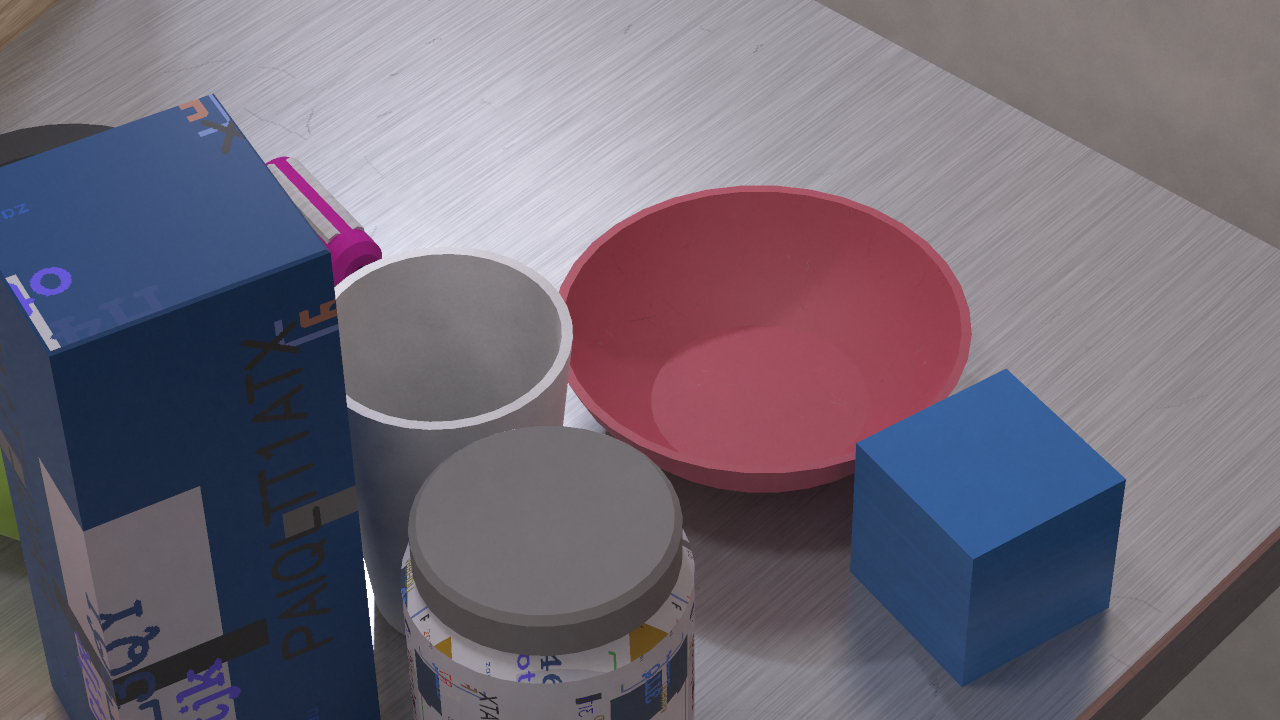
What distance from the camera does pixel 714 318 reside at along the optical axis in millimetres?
1012

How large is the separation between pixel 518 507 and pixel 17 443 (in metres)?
0.129

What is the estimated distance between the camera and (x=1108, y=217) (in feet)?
3.459

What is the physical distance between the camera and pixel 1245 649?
1359mm

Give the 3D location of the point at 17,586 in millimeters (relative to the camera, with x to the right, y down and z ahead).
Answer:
(-183, 67, 943)

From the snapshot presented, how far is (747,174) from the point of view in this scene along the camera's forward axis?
42.21 inches

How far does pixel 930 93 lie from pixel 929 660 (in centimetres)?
25.6

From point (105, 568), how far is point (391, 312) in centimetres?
14.2

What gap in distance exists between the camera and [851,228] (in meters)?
1.006

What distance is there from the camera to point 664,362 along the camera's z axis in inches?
39.43

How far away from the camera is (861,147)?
3.548ft

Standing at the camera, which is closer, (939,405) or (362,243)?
(939,405)

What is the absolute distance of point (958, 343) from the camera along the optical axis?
3.153 feet

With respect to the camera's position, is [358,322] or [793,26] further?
[793,26]

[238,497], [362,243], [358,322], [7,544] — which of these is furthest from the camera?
[362,243]

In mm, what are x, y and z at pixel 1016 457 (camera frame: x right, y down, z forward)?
(106, 27, 901)

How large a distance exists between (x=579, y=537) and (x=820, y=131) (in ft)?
1.032
